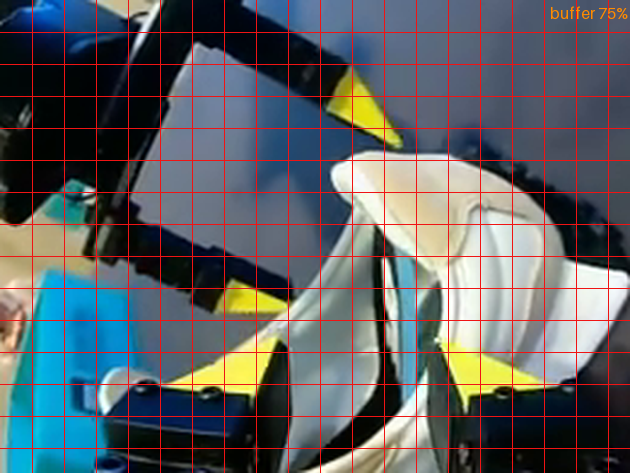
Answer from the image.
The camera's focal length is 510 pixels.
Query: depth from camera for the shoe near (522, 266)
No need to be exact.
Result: 16 centimeters
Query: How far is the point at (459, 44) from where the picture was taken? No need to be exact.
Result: 32 centimeters
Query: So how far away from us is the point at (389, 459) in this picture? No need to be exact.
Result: 15 centimeters
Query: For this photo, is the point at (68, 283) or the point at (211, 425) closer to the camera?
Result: The point at (211, 425)
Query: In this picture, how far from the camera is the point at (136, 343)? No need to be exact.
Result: 67 centimeters
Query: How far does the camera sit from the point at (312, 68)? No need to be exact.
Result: 19 centimeters
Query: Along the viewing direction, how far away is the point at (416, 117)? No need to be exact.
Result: 34 centimeters
